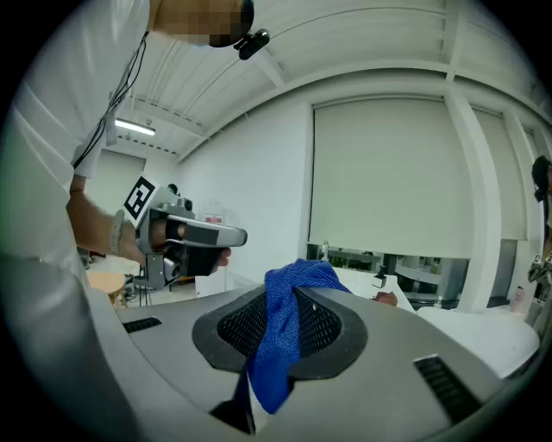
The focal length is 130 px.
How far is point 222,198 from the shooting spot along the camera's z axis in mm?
1763

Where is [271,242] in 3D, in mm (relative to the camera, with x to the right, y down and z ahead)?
(-77, 224, 1259)

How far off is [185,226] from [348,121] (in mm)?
1606

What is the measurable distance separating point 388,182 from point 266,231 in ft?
3.953

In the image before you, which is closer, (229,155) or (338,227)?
(338,227)

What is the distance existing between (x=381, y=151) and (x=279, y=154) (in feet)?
3.210

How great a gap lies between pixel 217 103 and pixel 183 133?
134.3 cm

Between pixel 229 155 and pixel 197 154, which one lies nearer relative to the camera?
pixel 229 155

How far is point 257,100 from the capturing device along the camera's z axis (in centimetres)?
135.1

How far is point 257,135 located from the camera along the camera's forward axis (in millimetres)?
1490

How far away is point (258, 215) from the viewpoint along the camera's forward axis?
137.0 centimetres

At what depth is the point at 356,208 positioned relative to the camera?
40.24 inches

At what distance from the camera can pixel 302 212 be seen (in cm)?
113.9

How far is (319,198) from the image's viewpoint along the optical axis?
121.0 centimetres

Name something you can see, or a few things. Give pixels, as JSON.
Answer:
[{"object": "cloth", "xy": [281, 345]}]

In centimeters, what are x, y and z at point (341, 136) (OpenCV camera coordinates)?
(62.6, -82.2, 110.4)

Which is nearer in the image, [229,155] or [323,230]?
[323,230]

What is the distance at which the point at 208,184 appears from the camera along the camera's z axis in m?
2.058
